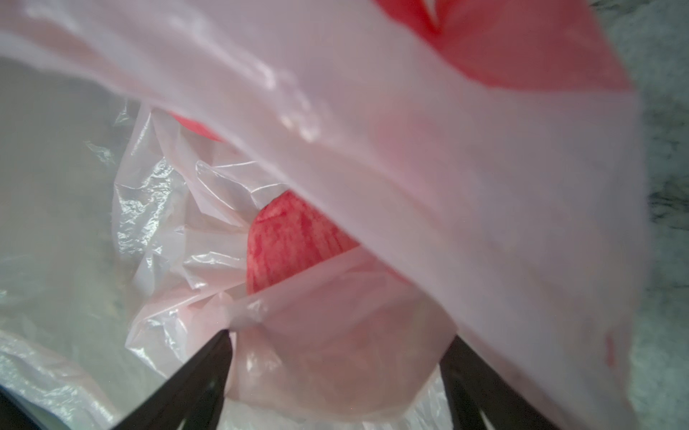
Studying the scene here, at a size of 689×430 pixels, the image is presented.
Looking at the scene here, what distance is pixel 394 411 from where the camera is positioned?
0.305 feet

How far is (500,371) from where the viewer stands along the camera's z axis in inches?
4.90

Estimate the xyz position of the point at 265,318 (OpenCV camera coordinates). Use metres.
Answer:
(-0.027, 0.040, 0.093)

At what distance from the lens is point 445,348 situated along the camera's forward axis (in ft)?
0.298

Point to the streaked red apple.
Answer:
[294, 246]

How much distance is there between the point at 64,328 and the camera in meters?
0.241

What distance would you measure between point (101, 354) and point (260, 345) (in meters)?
0.246

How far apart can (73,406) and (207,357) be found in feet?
0.980

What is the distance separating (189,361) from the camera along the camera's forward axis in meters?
0.076

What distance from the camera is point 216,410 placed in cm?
8.4

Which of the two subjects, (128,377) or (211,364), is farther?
(128,377)

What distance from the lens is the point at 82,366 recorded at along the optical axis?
0.765ft

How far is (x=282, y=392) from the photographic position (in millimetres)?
90

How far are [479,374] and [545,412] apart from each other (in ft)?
0.249

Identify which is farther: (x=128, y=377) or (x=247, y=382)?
(x=128, y=377)

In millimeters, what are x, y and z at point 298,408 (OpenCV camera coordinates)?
(-14, 70, 90)

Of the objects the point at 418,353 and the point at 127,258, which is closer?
the point at 418,353
